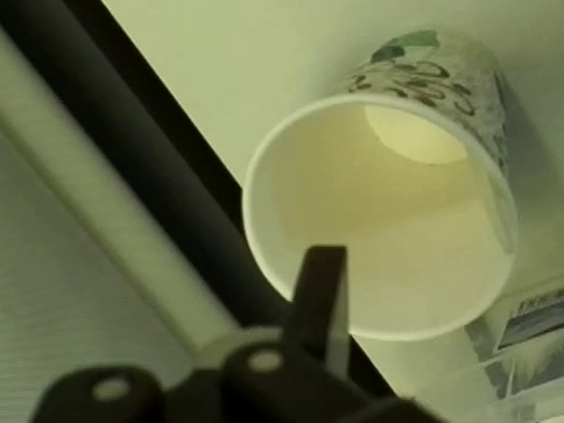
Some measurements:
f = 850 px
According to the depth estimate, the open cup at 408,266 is 31 centimetres from the camera.
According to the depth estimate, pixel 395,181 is 36 centimetres from the camera.
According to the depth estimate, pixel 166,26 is 39 centimetres from the camera.
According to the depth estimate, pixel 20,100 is 44 centimetres from the camera.
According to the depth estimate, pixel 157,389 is 11 centimetres from the camera.
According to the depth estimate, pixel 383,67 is 29 centimetres from the camera.
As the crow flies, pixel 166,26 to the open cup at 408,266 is 16 centimetres.
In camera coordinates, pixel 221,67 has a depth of 39 centimetres.
